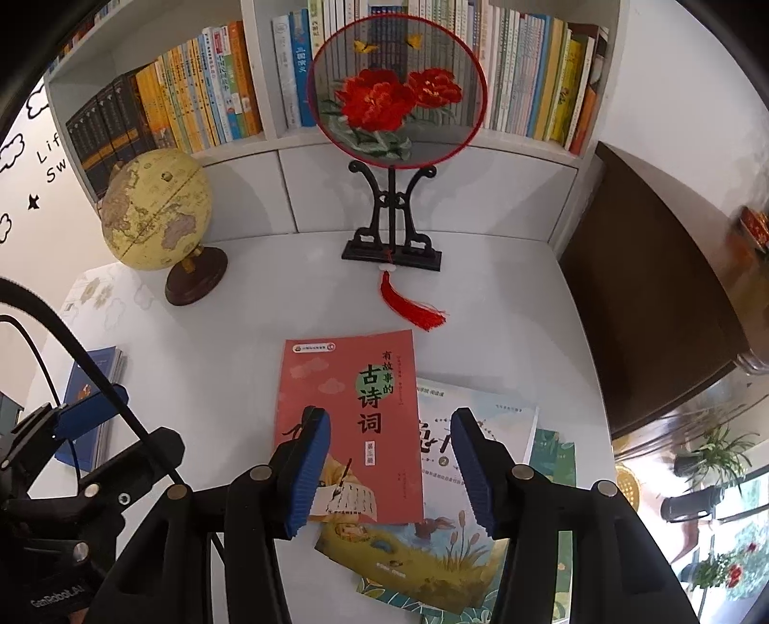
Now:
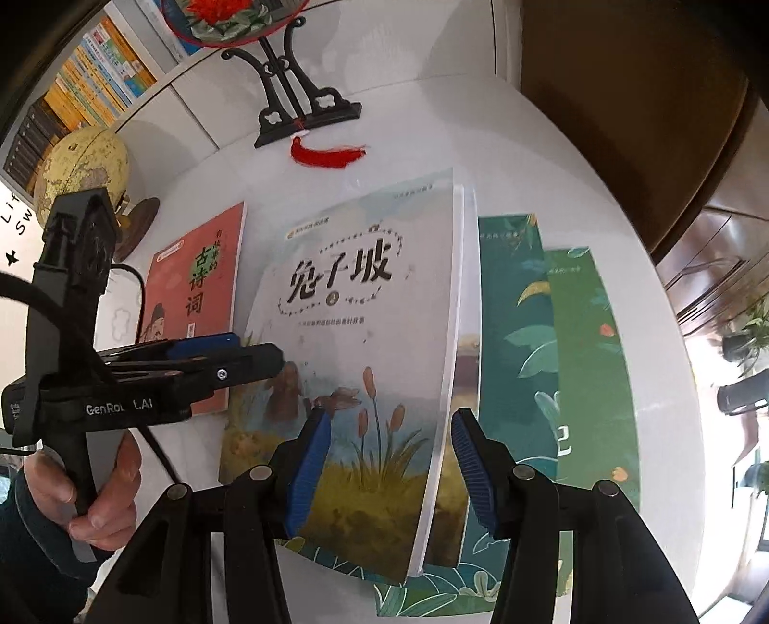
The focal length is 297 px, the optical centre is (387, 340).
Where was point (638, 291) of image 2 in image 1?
[596, 465]
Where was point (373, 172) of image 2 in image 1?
[450, 344]
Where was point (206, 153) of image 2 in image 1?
[284, 229]
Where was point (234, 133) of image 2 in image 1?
[318, 224]
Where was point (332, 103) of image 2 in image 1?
[422, 248]
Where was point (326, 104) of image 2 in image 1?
[416, 247]
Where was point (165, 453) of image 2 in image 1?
hidden
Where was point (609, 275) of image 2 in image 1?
[581, 455]
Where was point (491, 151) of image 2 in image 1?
[533, 346]
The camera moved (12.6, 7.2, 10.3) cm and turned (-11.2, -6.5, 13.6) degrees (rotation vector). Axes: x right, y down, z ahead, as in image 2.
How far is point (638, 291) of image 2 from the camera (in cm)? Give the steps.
In image 1: (596, 465)
Lens distortion: too large to triangulate
Estimated depth ≈ 16.5 cm
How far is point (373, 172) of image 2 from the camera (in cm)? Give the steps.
In image 1: (450, 344)
Lens distortion: too large to triangulate
Estimated depth ≈ 25.2 cm
